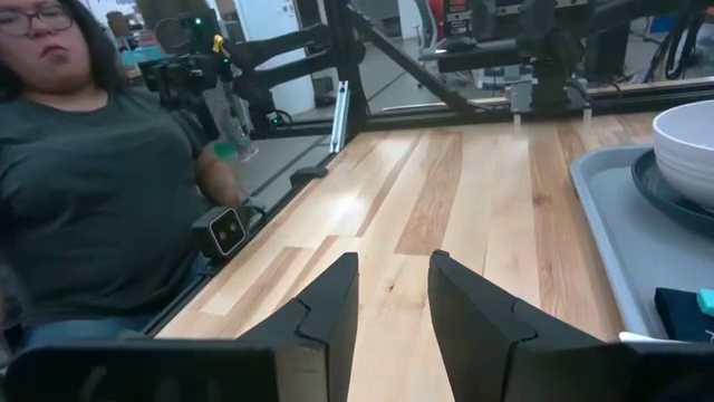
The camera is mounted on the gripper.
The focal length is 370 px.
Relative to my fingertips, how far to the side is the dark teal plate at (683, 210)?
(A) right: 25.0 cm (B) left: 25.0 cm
A
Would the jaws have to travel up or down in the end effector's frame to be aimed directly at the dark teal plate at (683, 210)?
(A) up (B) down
B
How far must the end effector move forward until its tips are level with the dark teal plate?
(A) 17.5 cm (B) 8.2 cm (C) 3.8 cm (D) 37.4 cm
A
